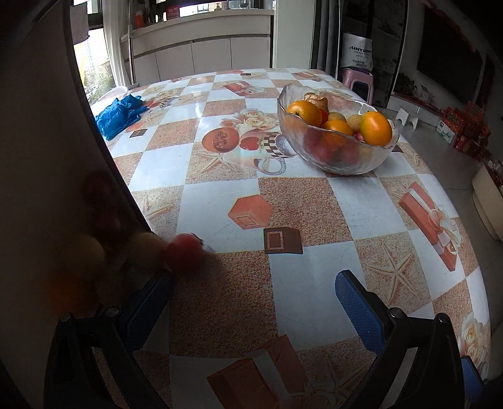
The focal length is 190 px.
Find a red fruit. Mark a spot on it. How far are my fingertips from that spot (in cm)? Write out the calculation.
Where the fingertips would meet: pixel (253, 265), depth ≈ 13.1 cm
Red fruit: pixel (185, 256), depth ≈ 10.6 cm
Ahead = object depth − fingertip depth = 10.6 − 13.1 = -2.5 cm
Right of the fingertips ≈ -3.9 cm
Down from the fingertips ≈ -1.1 cm
Distance = √(ahead² + right² + down²) = √((-2.5)² + (-3.9)² + (-1.1)²) = 4.8 cm
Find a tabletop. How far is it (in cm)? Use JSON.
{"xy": [219, 188], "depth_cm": 15.6}
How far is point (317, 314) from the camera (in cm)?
9.9
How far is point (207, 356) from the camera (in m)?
0.084
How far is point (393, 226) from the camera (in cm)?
13.2
